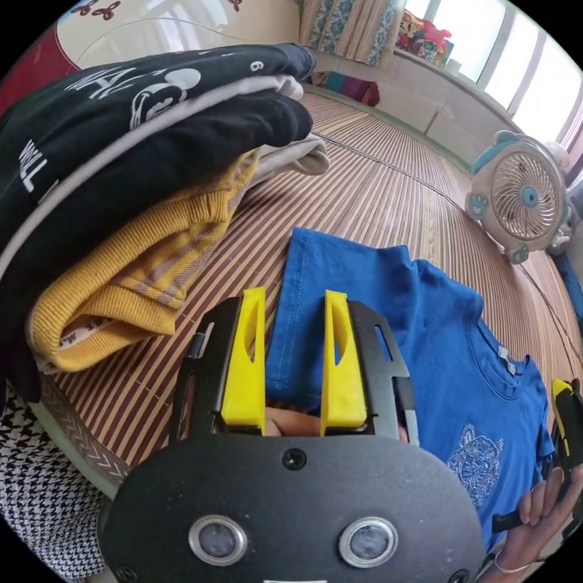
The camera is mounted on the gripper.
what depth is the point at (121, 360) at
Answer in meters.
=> about 0.160 meters
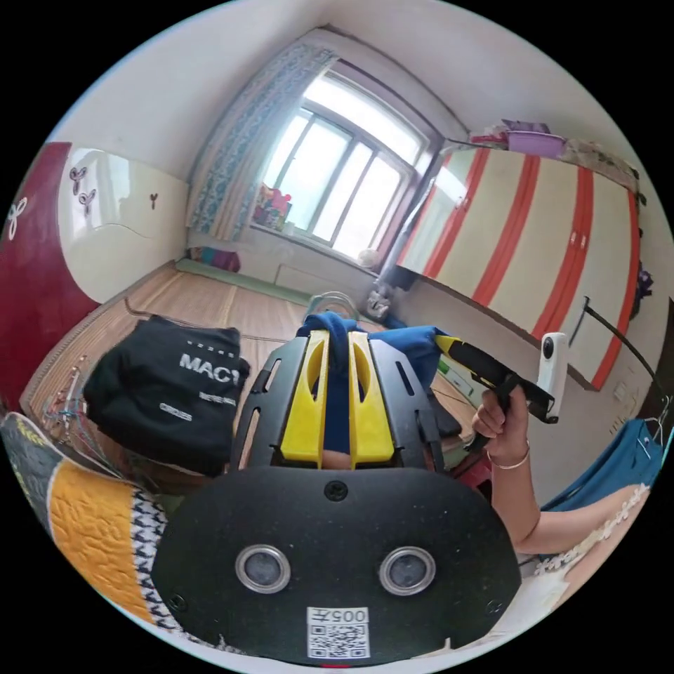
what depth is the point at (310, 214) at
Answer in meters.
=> about 2.000 meters
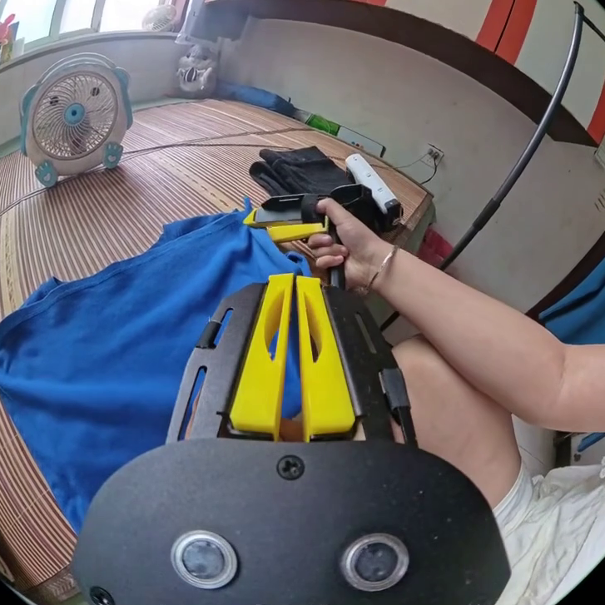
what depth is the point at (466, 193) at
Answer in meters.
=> about 1.123 meters
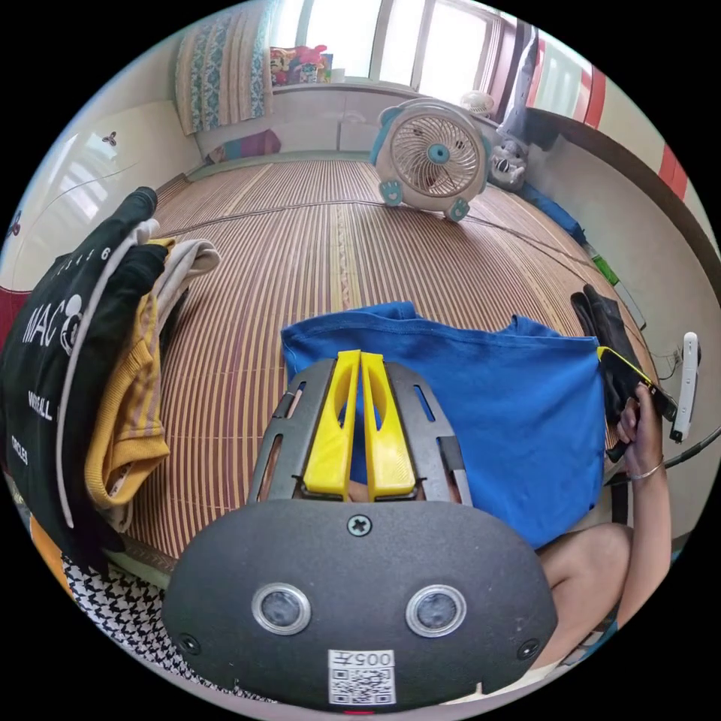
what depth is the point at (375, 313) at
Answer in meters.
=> about 0.276 meters
